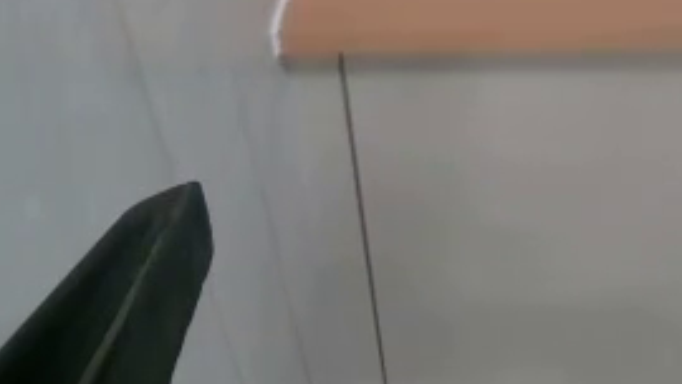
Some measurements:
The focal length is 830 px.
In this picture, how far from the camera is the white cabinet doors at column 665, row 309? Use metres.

It's roughly 0.595 m from the lens.

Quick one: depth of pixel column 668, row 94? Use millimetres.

469 mm or so.

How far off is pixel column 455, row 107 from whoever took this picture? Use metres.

Close to 0.489 m.

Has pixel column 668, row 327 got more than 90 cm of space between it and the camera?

no

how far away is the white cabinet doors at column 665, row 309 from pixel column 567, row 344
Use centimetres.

Somewhere around 8.2 cm.

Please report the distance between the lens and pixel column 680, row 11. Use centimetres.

Depth: 44.2 cm.

